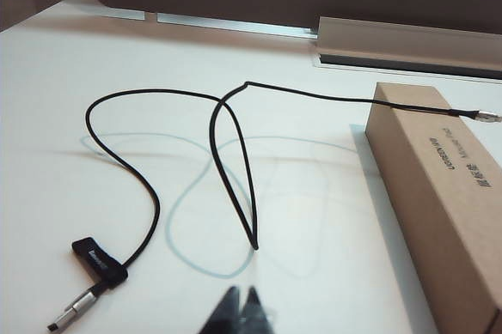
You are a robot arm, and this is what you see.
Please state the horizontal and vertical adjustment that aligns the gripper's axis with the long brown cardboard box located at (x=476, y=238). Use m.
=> right 0.126; down 0.085
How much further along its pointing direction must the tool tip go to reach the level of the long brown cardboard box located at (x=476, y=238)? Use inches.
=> 4.6
